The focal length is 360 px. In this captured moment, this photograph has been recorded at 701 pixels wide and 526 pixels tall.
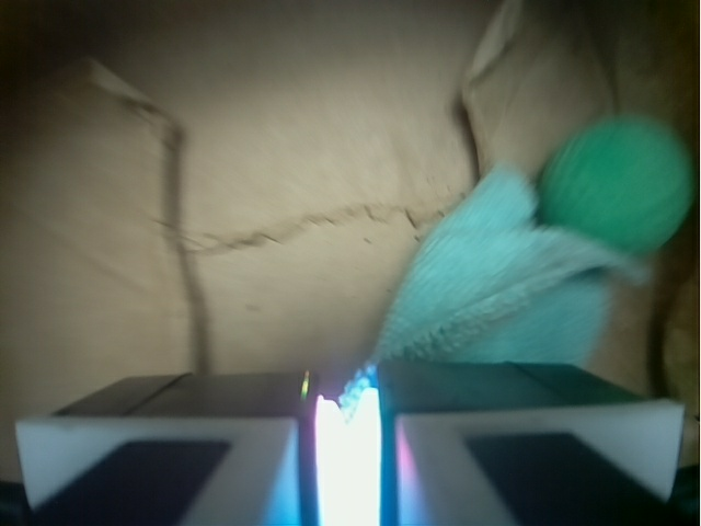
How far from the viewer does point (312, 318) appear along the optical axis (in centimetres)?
11.8

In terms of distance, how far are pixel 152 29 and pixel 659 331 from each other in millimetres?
205

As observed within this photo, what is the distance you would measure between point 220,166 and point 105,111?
4.1 centimetres

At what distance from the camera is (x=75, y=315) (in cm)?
11.6

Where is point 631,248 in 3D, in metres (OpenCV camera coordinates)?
(0.082, -0.005, 0.094)

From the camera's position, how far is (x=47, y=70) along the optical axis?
110 millimetres

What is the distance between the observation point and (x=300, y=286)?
0.118 metres

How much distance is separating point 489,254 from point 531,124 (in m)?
0.049

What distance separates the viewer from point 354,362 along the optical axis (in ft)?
0.385

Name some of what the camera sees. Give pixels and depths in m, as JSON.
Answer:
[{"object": "round green ball", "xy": [619, 184], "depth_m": 0.091}, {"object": "blue cloth", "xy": [493, 296], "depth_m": 0.105}]

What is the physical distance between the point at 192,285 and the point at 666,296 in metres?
0.163

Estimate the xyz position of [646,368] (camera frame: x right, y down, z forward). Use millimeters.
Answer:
(112, 36, 119)

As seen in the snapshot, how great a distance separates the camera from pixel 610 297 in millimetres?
118

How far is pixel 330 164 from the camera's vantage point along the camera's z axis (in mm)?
120

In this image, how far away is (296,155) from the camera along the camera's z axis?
11.9 centimetres
